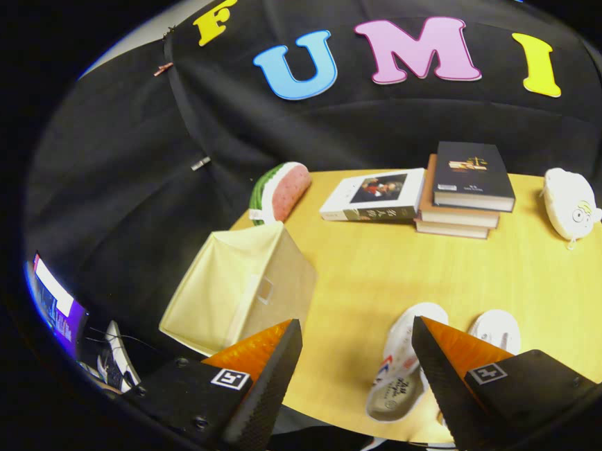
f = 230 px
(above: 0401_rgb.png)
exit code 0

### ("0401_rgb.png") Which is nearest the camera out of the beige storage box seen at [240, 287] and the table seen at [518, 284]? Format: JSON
{"estimate": "table"}

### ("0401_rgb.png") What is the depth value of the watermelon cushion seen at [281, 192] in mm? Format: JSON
{"estimate_mm": 696}

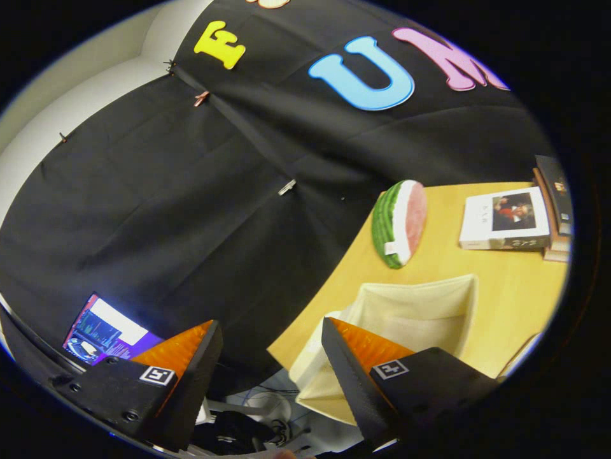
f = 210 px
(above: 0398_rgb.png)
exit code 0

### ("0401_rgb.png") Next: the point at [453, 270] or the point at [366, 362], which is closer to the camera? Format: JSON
{"estimate": "point at [366, 362]"}

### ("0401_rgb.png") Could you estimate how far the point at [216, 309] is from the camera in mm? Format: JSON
{"estimate_mm": 460}

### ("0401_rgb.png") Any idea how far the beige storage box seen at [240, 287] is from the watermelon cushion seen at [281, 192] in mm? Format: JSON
{"estimate_mm": 345}

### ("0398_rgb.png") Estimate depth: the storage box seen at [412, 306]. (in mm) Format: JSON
{"estimate_mm": 307}

